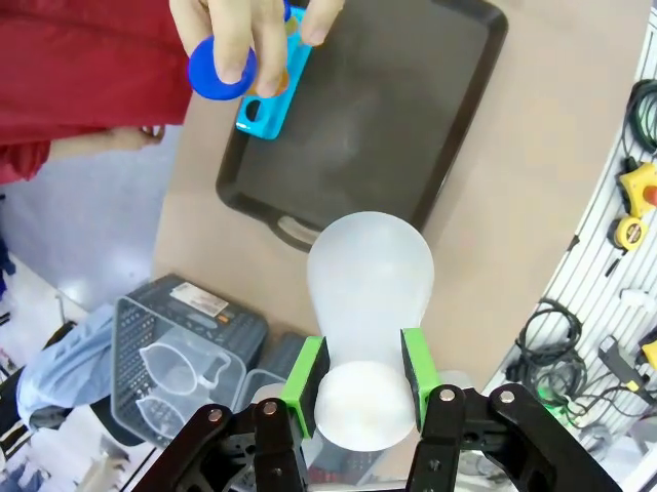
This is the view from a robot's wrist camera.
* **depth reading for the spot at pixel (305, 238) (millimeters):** 530
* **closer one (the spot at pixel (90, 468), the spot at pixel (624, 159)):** spot at pixel (624, 159)
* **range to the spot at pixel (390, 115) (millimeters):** 458
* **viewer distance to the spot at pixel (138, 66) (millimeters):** 466
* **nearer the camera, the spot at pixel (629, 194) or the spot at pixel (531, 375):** spot at pixel (629, 194)
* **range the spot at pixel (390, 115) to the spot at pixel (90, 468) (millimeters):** 3234
